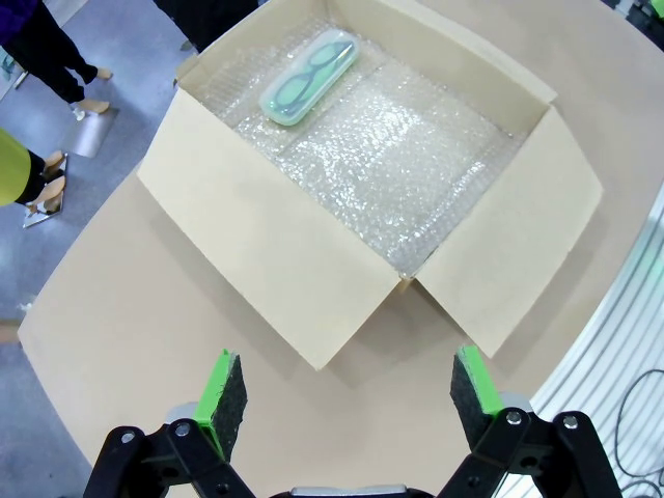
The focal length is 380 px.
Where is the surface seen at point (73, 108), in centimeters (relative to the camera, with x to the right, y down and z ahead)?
(-145.8, -82.5, 165.0)

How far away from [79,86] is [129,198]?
168.8 centimetres

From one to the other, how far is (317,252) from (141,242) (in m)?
0.279

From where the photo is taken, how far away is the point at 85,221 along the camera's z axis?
5.075ft

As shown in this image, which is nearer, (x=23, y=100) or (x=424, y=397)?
(x=424, y=397)

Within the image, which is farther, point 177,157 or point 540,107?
point 177,157

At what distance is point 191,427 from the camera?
9.4 cm

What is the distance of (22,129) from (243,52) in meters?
2.479

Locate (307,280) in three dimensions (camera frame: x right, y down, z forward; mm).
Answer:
(-23, 24, 351)

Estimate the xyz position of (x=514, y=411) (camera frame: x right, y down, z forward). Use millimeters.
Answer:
(52, 44, 92)

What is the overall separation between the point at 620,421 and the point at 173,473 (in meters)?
0.517

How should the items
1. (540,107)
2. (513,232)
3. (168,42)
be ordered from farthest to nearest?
(168,42)
(540,107)
(513,232)

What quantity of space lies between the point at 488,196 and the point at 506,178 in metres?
0.029

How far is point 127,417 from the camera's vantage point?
41.8 centimetres

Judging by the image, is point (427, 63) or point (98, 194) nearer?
point (427, 63)

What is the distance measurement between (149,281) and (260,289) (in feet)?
0.615

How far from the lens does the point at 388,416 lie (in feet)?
1.269

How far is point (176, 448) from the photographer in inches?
3.44

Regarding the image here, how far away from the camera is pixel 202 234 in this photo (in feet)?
1.302

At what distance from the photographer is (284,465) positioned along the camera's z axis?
1.269ft

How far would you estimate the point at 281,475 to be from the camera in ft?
1.261

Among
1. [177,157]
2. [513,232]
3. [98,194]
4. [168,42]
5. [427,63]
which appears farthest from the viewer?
[168,42]

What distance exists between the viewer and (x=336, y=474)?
0.378 m
